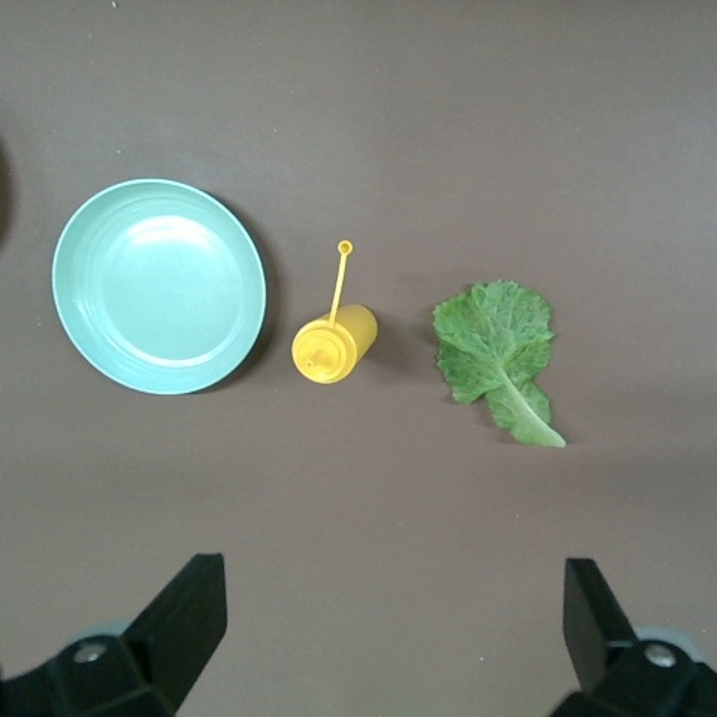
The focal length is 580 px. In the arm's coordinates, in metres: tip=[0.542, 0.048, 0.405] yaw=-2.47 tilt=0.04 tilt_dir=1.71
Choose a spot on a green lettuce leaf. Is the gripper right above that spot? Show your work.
Green lettuce leaf: at (492, 329)
Where the gripper would land: (431, 361)
Offset right in the image ≈ 0.059 m
Offset up in the image ≈ 0.032 m
Image right, in the arm's axes = (cos(yaw), sin(yaw)) = (cos(-2.47), sin(-2.47)) = (-0.783, -0.622)
Image up, in the arm's axes = (-sin(yaw), cos(yaw)) = (0.622, -0.783)
Move = offset right × image right + offset up × image up = 0.059 × (-0.783, -0.622) + 0.032 × (0.622, -0.783) = (-0.026, -0.062) m
New position = tip + move = (0.542, 0.048) + (-0.026, -0.062) = (0.516, -0.014) m
Length of the move = √((-0.026)² + (-0.062)²) = 0.067 m
Lined up (within 0.02 m)? 0.067 ≥ 0.02, so no
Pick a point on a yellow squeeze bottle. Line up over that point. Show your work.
Yellow squeeze bottle: at (333, 342)
Where the gripper would land: (431, 361)
Offset right in the image ≈ -0.065 m
Offset up in the image ≈ 0.037 m
Image right, in the arm's axes = (cos(yaw), sin(yaw)) = (cos(-2.47), sin(-2.47)) = (-0.783, -0.622)
Image up, in the arm's axes = (-sin(yaw), cos(yaw)) = (0.622, -0.783)
Move = offset right × image right + offset up × image up = -0.065 × (-0.783, -0.622) + 0.037 × (0.622, -0.783) = (0.074, 0.011) m
New position = tip + move = (0.542, 0.048) + (0.074, 0.011) = (0.616, 0.059) m
Length of the move = √(0.074² + 0.011²) = 0.075 m
Lined up to begin with (within 0.02 m)? 0.075 ≥ 0.02, so no
